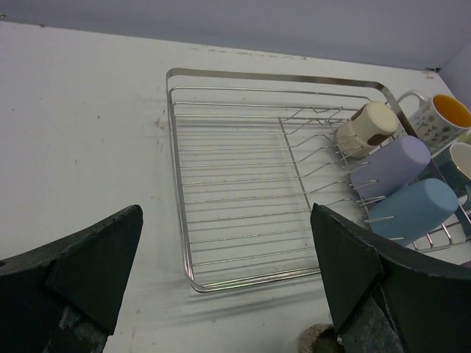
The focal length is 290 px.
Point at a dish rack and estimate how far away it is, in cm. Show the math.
Location: (257, 157)
Opposite edges: (286, 75), (306, 275)
Size in the image = sqrt((306 - 286)^2 + (275 - 75)^2) = 201 px
Real size: about 31.8 cm
Distance from the camera = focal length * real size / size in the image = 290 * 31.8 / 201 = 45.9 cm
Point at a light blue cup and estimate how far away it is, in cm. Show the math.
Location: (422, 205)
Opposite edges: (400, 189), (426, 233)
Size in the image = sqrt((426 - 400)^2 + (233 - 189)^2) = 51 px
Real size: about 6.9 cm
Distance from the camera = focal length * real size / size in the image = 290 * 6.9 / 51 = 39.2 cm
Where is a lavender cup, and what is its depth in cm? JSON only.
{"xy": [396, 163], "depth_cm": 42.0}
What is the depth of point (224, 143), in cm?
50.7
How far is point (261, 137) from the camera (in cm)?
53.6
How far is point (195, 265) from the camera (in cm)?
38.6
